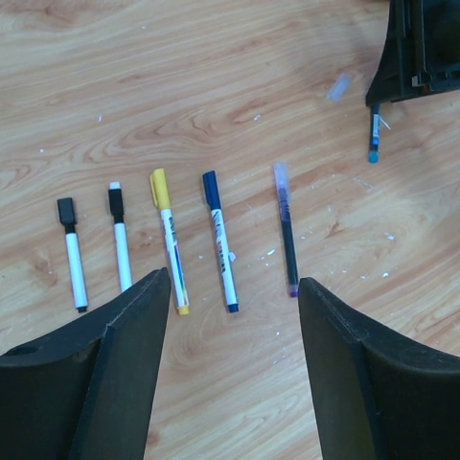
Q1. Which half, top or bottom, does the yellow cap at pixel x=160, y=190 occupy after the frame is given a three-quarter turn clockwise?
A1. bottom

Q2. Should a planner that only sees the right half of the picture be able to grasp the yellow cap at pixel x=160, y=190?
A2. no

